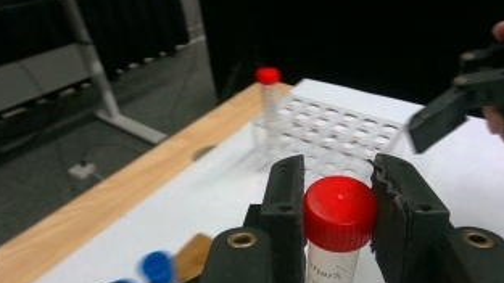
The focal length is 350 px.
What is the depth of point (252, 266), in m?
0.063
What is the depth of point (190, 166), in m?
0.443
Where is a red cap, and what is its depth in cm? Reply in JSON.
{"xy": [340, 201], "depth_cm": 9.4}
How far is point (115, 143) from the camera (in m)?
1.594
